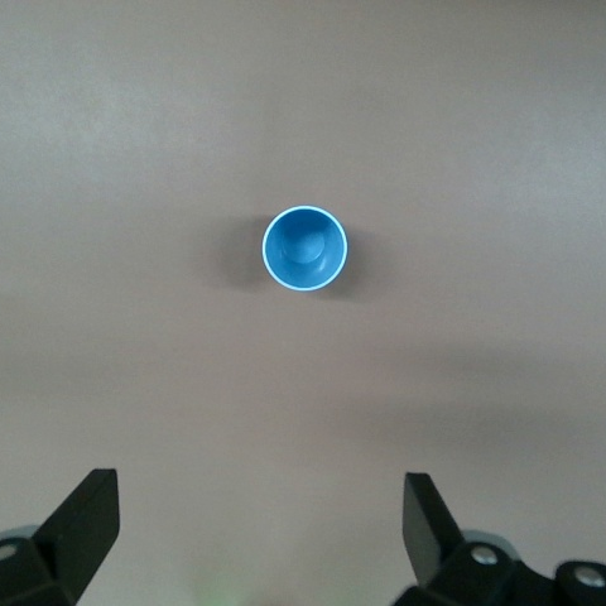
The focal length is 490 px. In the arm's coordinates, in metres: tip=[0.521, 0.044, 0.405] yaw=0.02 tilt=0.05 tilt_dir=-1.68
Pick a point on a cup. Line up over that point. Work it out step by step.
Cup: at (303, 239)
Where the gripper would land: (286, 298)
Offset right in the image ≈ 0.019 m
Offset up in the image ≈ 0.070 m
Image right, in the arm's axes = (cos(yaw), sin(yaw)) = (cos(0.02), sin(0.02)) = (1.000, 0.020)
Image up, in the arm's axes = (-sin(yaw), cos(yaw)) = (-0.020, 1.000)
Move = offset right · image right + offset up · image up = 0.019 · (1.000, 0.020) + 0.070 · (-0.020, 1.000) = (0.018, 0.070) m
Goal = tip + move = (0.521, 0.044) + (0.018, 0.070) = (0.539, 0.114) m
Length of the move = √(0.018² + 0.070²) = 0.072 m
Lined up before the move (within 0.02 m)? 0.072 ≥ 0.02, so no
